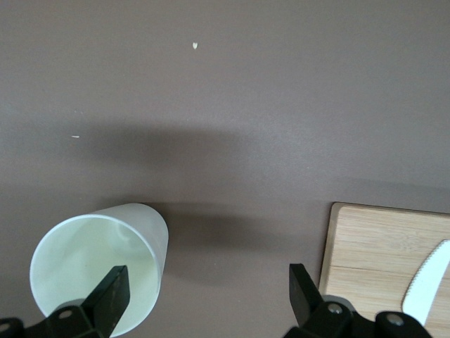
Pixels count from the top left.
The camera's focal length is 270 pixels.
### Based on this photo, does the end effector appear right of the white serrated knife seen at column 428, row 282? Format: JSON
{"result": false}

### What displacement of the wooden cutting board seen at column 383, row 261, in camera-frame left/right, up/down and forward/back, would make it coincide with the white serrated knife seen at column 428, row 282? [centimetres] A rough figure will do. Use signs: + is right and down and forward. Format: JSON
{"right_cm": 4, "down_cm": 2, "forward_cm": 0}

